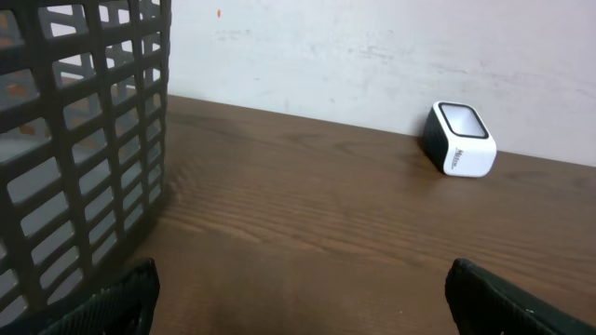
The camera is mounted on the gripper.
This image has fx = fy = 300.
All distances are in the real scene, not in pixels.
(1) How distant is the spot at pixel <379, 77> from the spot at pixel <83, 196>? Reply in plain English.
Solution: It's about 499 mm.
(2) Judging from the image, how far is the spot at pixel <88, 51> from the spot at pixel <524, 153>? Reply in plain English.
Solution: Roughly 719 mm.
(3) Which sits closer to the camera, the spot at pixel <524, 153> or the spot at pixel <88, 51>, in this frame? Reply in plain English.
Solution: Closer: the spot at pixel <88, 51>
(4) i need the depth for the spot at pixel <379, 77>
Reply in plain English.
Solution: Roughly 556 mm.
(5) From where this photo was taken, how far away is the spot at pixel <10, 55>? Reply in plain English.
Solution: Depth: 121 mm.
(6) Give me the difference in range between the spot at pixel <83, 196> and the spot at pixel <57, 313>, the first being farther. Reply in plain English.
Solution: Depth difference is 124 mm.
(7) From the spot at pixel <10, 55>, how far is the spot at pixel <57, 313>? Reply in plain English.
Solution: Around 117 mm.
